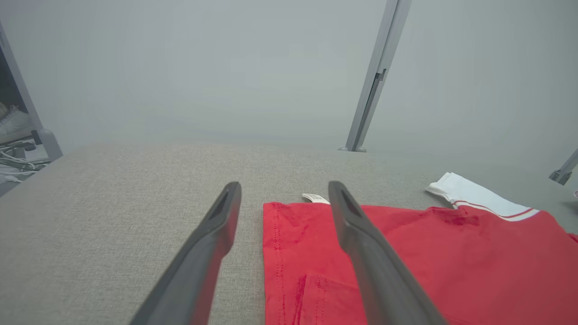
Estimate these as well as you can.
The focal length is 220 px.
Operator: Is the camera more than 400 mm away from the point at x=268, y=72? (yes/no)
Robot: Yes
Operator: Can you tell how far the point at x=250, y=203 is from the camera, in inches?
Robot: 10.9 in
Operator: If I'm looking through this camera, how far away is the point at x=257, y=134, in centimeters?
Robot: 72.6 cm
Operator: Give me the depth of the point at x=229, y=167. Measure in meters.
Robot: 0.348 m
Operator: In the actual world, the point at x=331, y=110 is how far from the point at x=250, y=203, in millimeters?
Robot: 528 mm
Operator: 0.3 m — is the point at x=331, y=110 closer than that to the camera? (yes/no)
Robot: No
